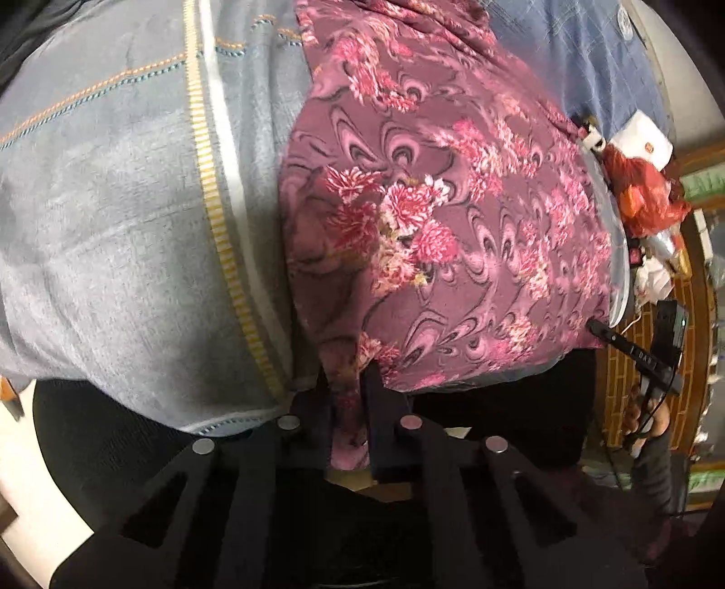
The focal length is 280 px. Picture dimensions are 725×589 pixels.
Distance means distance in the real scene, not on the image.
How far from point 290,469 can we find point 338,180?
0.335ft

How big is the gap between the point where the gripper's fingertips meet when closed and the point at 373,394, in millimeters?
39

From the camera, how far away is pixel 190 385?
0.321ft

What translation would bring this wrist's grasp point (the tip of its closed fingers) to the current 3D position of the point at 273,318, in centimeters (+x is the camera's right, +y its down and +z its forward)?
(-3.2, -2.6, -1.9)

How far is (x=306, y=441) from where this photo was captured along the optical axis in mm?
72

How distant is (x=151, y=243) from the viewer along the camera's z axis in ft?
0.279

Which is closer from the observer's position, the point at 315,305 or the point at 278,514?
the point at 278,514

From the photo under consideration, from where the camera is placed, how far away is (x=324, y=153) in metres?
0.104

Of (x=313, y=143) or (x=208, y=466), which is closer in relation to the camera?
(x=208, y=466)

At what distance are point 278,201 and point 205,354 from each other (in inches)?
2.74

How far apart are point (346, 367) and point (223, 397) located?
0.183ft

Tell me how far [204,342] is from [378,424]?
0.241 feet

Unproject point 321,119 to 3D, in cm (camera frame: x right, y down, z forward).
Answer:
(-1.3, -7.9, 10.5)

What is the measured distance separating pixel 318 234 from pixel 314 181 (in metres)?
0.023

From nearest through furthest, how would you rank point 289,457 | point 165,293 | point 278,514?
point 278,514, point 289,457, point 165,293

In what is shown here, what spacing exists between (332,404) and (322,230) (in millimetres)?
64

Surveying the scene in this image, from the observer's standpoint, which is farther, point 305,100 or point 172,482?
point 305,100

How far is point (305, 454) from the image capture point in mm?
68

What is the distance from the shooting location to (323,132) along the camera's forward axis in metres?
0.104

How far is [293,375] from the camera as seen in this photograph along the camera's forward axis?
0.119m

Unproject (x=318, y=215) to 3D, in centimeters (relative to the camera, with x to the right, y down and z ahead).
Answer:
(-1.3, -3.2, 10.4)

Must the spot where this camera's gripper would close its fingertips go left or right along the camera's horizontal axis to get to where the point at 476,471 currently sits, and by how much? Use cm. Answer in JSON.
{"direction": "right", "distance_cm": 3.5}

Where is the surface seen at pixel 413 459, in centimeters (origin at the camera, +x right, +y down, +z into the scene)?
(1.7, 4.4, 6.6)

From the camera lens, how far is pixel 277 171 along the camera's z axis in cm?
10.6

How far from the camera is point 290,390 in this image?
118mm

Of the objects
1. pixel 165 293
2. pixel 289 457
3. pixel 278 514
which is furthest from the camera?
pixel 165 293
